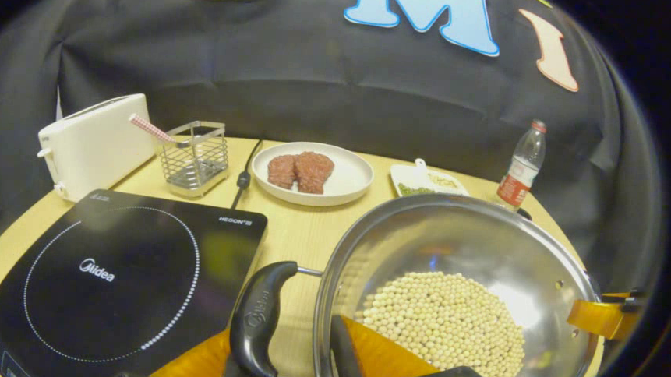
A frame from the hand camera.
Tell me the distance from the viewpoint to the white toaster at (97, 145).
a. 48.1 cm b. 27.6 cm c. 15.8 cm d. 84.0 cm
b
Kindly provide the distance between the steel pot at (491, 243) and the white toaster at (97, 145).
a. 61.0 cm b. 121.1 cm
a
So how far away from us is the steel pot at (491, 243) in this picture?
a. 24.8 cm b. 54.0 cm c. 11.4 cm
a
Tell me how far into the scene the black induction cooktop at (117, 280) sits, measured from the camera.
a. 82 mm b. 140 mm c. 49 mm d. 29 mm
b
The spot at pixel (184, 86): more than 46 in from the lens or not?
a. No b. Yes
a
